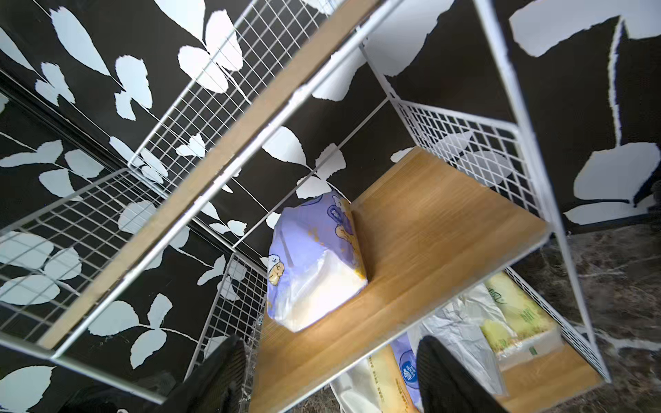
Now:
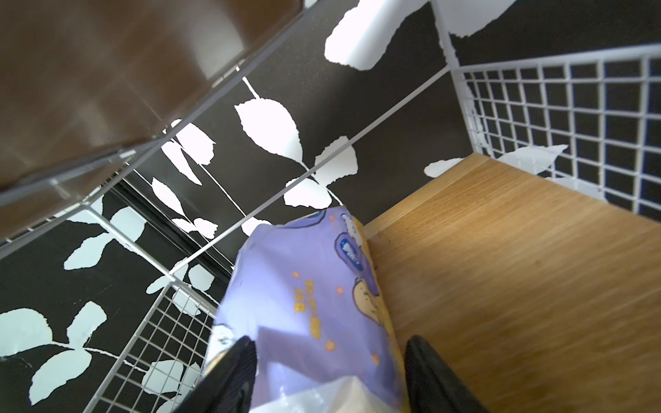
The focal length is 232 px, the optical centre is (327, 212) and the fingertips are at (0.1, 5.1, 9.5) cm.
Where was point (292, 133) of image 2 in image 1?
[297, 146]
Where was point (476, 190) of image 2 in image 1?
[410, 172]
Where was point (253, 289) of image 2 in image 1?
[288, 233]
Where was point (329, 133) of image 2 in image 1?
[323, 142]
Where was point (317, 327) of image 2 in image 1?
[317, 239]
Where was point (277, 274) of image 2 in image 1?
[298, 225]
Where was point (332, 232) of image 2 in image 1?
[325, 205]
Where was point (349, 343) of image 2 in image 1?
[330, 243]
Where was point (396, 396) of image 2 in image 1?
[353, 265]
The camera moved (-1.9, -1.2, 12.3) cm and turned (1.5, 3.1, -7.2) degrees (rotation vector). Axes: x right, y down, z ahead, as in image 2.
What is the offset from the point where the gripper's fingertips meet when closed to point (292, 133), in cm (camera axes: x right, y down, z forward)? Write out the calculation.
Same point in image 1: (297, 146)
Lens distortion: small, but non-square pixels can throw off triangulation
Depth ≈ 30.5 cm
Right of the camera ≈ -4.6 cm
Down from the camera ≈ -9.7 cm
From the fingertips = (right, down, depth) - fingertips = (-4.6, -9.7, 30.5) - (0.1, 5.1, 9.5) = (-4.7, -14.8, 21.0) cm
Would closing now pinch that exact spot? no
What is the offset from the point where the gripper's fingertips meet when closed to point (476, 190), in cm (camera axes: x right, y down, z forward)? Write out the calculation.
Same point in image 1: (410, 172)
Lens distortion: small
Without the rotation = (410, 172) rotated by (-1.5, -3.1, 7.2) degrees = (400, 189)
Parallax in x = 400 - 476 = -76 px
Pixels from centre = 400 - 327 = 73 px
Depth = (focal length * move right - pixels from centre * move ahead) / parallax = (232 * (-1.9) - 73 * 12.3) / (-76) = (-440.8 - 897.9) / (-76) = -1338.7 / (-76) = 17.6 cm
Right of the camera ≈ 11.4 cm
Down from the camera ≈ -1.5 cm
From the fingertips = (right, down, depth) - fingertips = (11.4, -1.5, 17.6) - (0.1, 5.1, 9.5) = (11.3, -6.6, 8.1) cm
Would closing now pinch that exact spot? no
